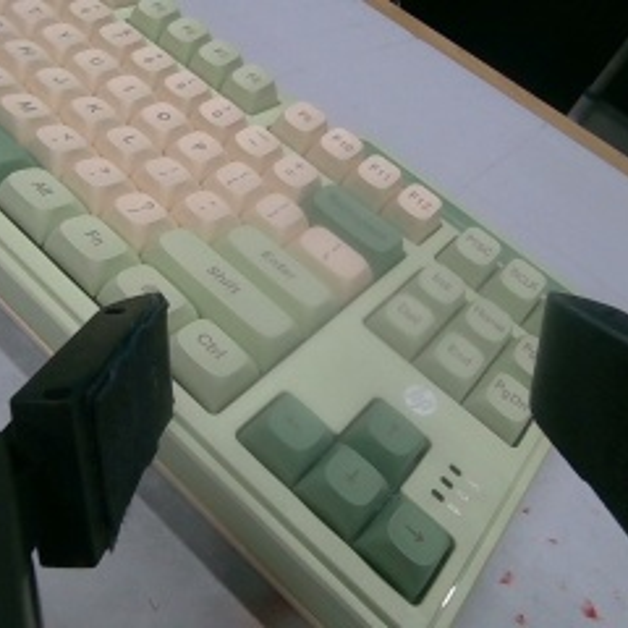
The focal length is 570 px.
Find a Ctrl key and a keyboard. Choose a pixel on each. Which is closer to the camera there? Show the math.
Ctrl key: pixel (213, 370), depth ≈ 14.3 cm
Keyboard: pixel (103, 150), depth ≈ 18.7 cm
Compare the depths: 14.3 < 18.7
Closer: Ctrl key
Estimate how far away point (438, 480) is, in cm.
15.0
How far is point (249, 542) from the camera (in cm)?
13.6
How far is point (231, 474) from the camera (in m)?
0.136
